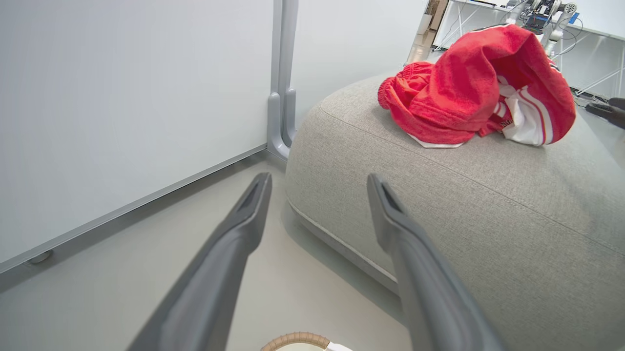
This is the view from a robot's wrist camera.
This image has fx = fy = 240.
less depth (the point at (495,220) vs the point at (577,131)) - the point at (495,220)
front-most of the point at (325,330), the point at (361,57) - the point at (325,330)
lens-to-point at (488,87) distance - 11.2 inches
